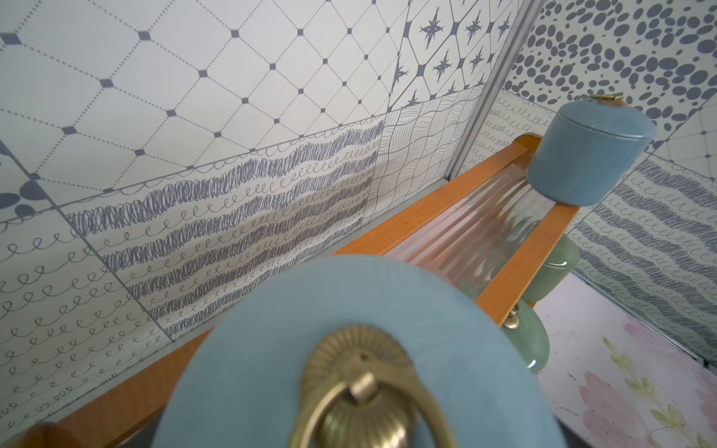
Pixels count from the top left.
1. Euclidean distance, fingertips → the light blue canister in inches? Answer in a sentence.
It's 10.7 inches.
